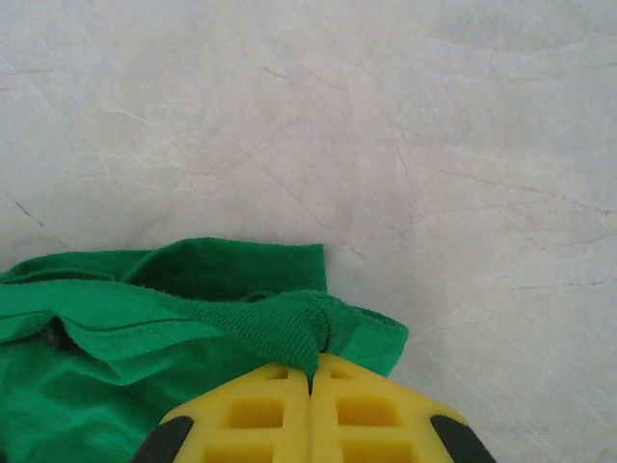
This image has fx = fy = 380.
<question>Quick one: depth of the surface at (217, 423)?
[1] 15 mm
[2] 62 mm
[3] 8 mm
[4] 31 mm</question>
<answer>[2]</answer>
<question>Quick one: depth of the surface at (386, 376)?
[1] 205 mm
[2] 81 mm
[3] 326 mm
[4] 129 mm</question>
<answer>[4]</answer>
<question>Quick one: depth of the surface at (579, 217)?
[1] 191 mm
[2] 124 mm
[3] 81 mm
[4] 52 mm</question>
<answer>[2]</answer>
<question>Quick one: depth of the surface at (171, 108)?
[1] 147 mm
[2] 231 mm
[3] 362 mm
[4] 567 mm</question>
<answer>[1]</answer>
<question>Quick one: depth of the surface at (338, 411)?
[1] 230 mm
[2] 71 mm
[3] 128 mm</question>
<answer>[2]</answer>
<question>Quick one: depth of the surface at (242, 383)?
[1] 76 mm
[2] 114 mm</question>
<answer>[1]</answer>
